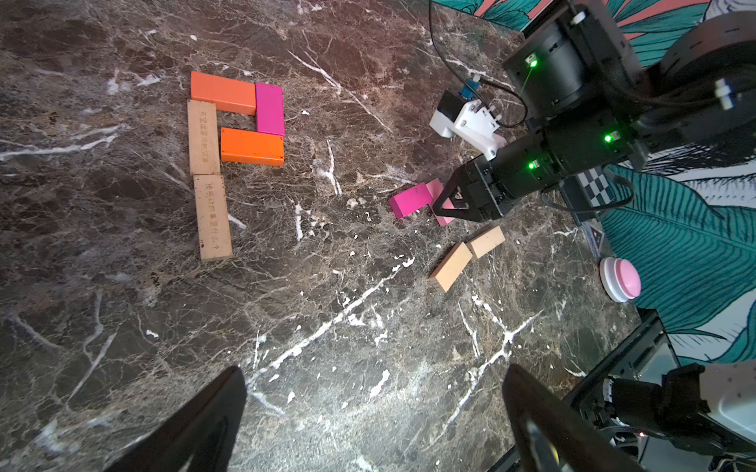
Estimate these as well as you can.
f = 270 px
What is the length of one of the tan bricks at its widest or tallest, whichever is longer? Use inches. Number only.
2.9
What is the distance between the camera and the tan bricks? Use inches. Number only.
10.1
